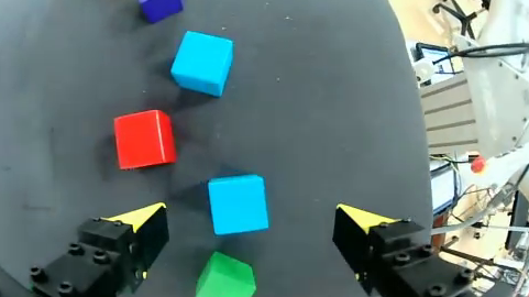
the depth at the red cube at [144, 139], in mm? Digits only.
121
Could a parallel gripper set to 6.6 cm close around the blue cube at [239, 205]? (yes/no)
Yes.
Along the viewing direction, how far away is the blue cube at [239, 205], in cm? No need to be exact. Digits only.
12
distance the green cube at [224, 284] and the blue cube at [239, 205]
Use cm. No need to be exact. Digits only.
5
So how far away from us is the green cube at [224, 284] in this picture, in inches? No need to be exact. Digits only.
4
